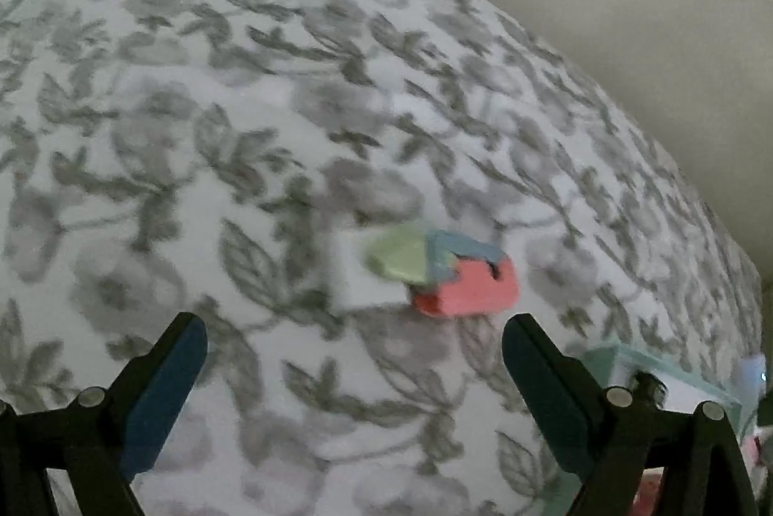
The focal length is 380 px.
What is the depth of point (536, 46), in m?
0.385
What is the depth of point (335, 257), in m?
0.200
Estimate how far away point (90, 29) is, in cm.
25.6
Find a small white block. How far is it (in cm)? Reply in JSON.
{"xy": [355, 288], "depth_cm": 19.4}
